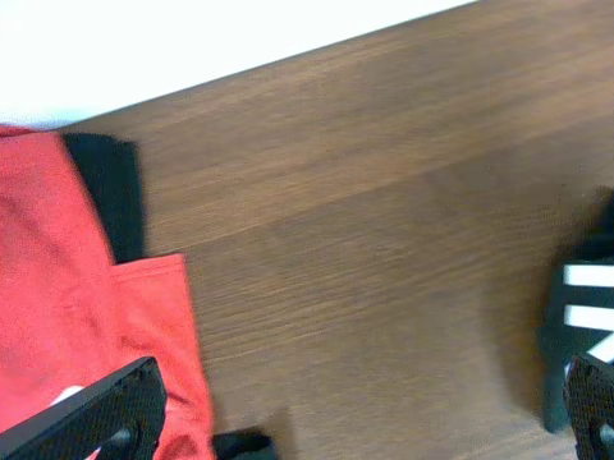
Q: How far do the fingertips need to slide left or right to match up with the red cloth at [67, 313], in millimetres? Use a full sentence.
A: Taken left-right from the claw, the red cloth at [67, 313] is located 241 mm left.
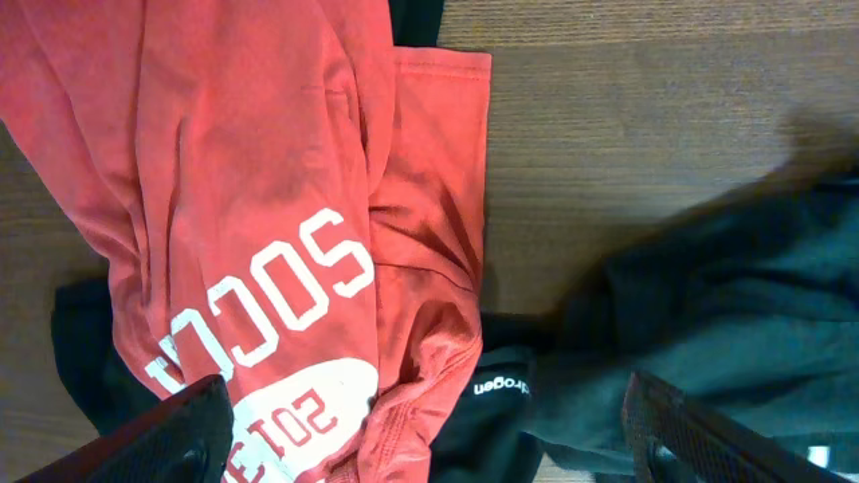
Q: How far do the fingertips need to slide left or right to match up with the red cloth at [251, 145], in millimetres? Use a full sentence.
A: Taken left-right from the claw, the red cloth at [251, 145] is located 96 mm left.
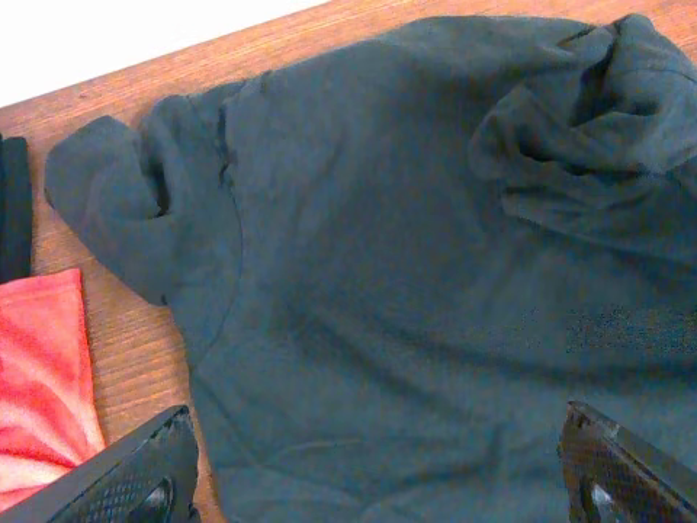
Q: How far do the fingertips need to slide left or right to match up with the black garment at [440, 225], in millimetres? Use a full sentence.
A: Taken left-right from the claw, the black garment at [440, 225] is located 40 mm right.
